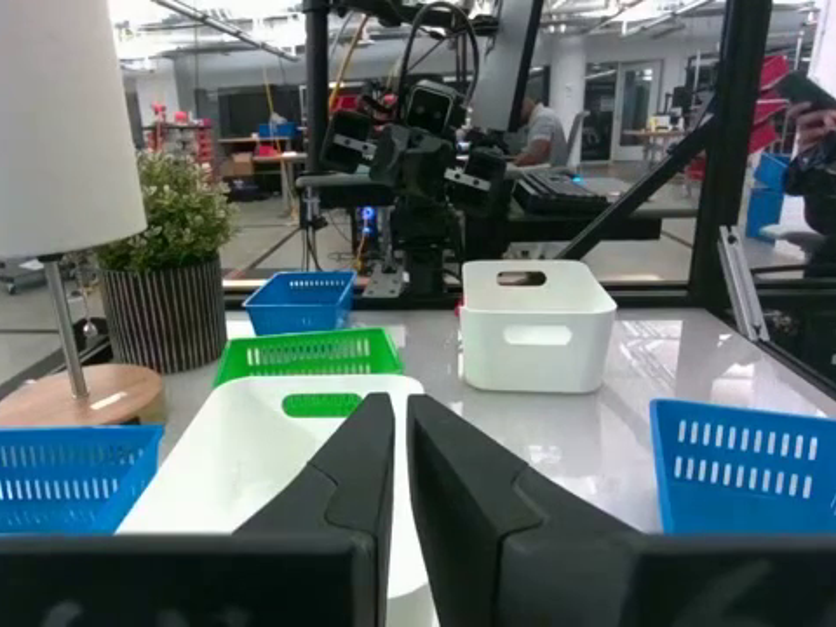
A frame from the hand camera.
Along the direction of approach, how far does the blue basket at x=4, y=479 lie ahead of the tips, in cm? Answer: 24.0 cm
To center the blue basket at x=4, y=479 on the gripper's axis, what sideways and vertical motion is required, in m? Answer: left 0.257 m, down 0.190 m
